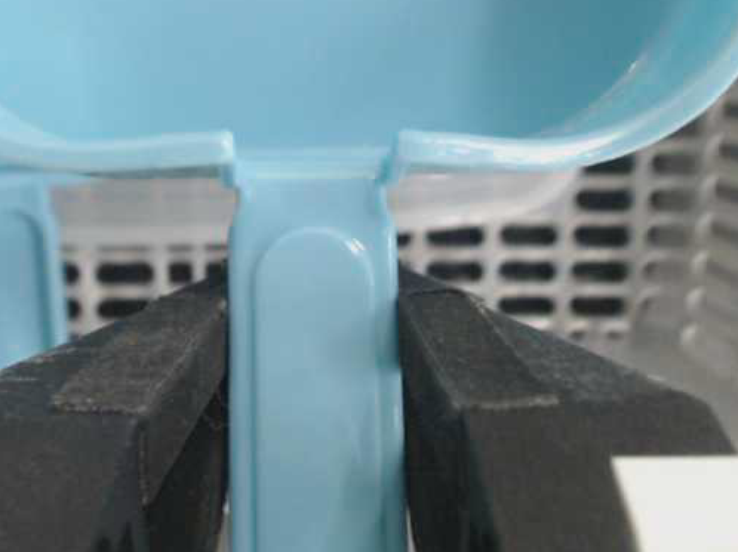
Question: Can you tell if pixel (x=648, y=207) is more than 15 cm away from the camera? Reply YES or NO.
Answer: YES

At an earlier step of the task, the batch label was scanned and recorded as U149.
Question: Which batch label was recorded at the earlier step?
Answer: U149

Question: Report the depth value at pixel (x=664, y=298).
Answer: 37.7 cm

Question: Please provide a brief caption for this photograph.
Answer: Two dark gripper fingers hold a light blue plastic item.

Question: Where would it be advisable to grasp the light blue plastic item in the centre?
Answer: By its flat handle

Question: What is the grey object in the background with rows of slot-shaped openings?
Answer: A perforated basket

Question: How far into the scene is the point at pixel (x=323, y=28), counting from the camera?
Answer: 17.5 cm

